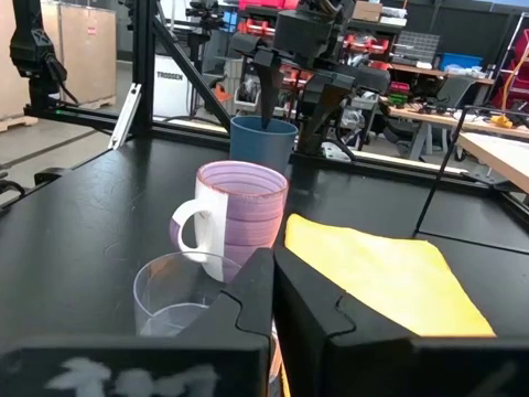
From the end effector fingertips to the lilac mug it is 0.19 m.
